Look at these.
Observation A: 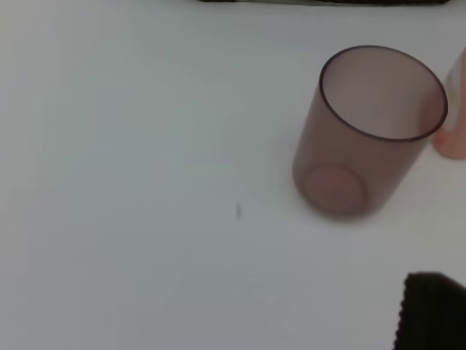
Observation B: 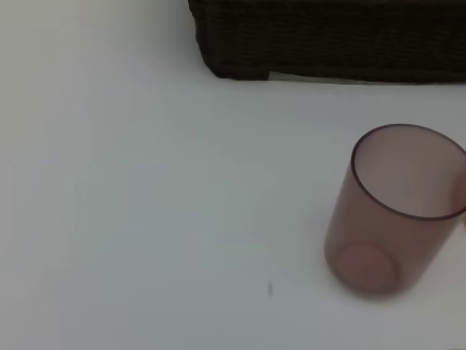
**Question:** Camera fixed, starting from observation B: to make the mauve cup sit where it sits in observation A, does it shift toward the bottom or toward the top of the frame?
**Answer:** toward the top

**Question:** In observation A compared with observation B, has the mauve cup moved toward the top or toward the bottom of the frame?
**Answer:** toward the top

